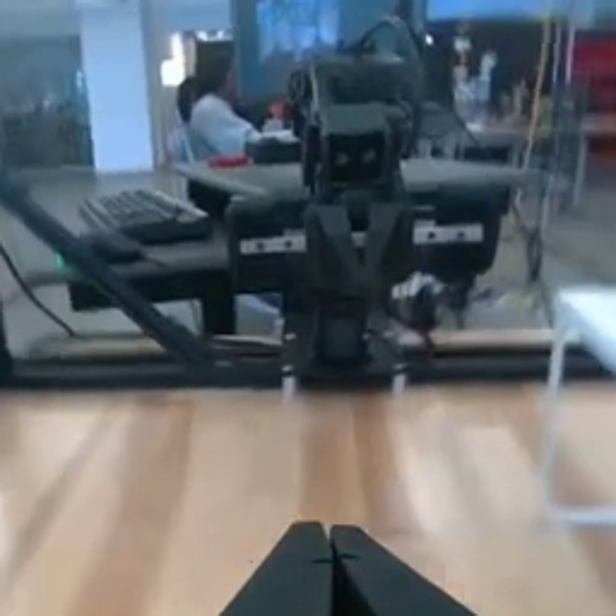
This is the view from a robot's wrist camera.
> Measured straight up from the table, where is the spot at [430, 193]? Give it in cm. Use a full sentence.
The spot at [430, 193] is 19.9 centimeters above the table.
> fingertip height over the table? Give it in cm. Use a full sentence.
To bring its tips level with the table, the hand must descend 21.4 centimeters.
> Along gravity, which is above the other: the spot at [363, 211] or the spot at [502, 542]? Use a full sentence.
Of the spot at [363, 211] and the spot at [502, 542], the spot at [363, 211] is higher.
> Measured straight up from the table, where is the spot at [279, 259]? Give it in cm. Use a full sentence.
Measured up from the table, the spot at [279, 259] is at 15.3 centimeters.
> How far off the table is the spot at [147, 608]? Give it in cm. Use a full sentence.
The spot at [147, 608] is 0.0 centimeters above the table.
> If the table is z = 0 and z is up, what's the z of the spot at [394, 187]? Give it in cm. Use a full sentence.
Measured up from the table, the spot at [394, 187] is at 20.4 centimeters.
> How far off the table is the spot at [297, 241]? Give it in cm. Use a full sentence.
Measured up from the table, the spot at [297, 241] is at 16.8 centimeters.
